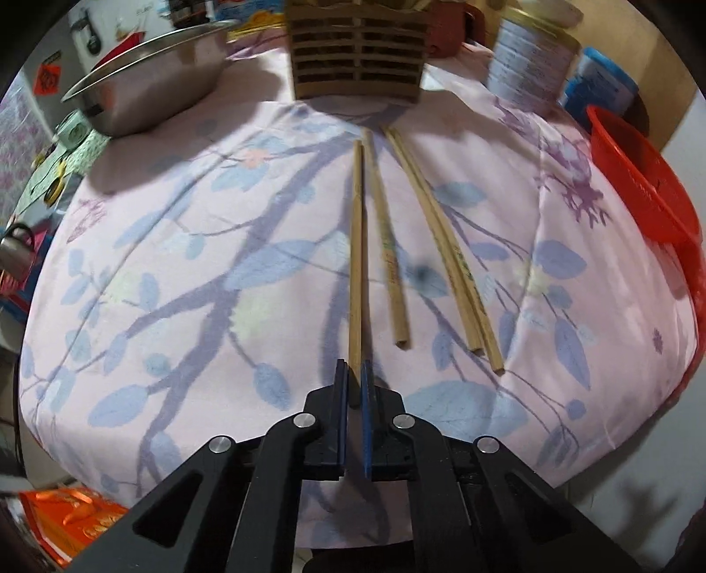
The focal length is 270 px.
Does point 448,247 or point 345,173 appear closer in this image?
point 448,247

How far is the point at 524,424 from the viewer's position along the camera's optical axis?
113 millimetres

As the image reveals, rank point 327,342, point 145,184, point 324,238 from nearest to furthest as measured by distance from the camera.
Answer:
point 327,342 < point 324,238 < point 145,184

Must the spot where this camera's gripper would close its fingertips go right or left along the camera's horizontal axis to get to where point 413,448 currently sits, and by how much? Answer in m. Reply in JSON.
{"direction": "right", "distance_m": 0.017}

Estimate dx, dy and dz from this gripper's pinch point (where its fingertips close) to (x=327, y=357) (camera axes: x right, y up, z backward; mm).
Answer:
(-13, 6, -2)

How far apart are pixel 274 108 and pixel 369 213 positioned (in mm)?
181

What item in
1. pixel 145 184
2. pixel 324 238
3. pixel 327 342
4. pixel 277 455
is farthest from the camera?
pixel 145 184

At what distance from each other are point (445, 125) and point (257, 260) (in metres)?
0.23

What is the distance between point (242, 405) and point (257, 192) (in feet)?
0.47

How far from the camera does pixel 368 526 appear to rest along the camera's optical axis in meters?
0.10

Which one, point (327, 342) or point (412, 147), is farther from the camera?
point (412, 147)

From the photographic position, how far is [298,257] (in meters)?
0.15

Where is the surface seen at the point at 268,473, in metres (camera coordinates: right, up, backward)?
(-0.022, -0.044, -0.056)

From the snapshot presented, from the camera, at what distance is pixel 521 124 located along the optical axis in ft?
0.83

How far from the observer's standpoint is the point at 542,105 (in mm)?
260

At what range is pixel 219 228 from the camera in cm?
16.2

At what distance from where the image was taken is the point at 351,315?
141 millimetres

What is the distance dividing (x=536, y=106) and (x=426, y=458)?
18.67 inches

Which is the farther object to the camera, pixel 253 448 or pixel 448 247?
pixel 448 247

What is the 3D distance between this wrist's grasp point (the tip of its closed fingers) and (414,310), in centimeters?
4.6

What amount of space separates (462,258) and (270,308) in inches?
4.61

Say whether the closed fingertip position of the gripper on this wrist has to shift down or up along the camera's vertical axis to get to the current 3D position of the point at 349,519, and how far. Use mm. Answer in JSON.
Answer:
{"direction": "down", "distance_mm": 67}

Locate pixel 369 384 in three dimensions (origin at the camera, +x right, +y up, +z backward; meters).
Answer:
(0.006, -0.033, -0.103)

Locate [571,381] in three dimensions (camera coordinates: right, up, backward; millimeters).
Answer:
(135, -51, -124)

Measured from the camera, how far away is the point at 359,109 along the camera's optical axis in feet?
0.75

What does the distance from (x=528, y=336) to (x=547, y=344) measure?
1.7 cm

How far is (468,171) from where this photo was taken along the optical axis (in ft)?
0.64
